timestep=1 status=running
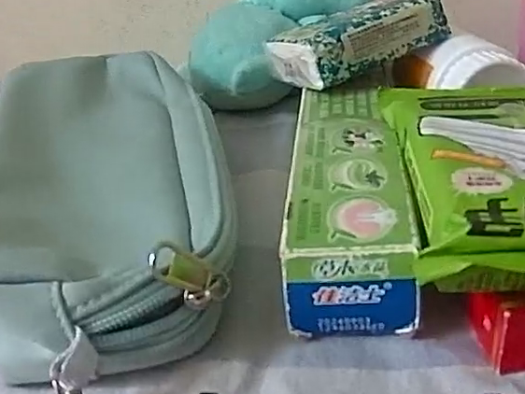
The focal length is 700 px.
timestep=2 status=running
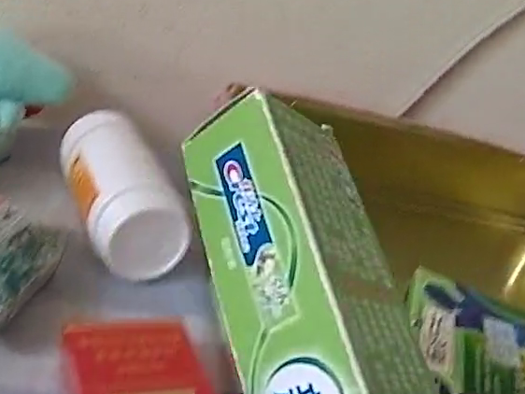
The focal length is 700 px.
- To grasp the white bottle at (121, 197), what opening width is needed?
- Roughly 5.0 cm
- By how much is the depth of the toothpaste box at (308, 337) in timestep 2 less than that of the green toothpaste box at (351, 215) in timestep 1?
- 7.2 cm
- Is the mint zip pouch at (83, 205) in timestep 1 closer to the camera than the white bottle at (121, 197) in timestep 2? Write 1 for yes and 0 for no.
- 1
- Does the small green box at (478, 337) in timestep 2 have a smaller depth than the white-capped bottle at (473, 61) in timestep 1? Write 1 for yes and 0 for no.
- 0
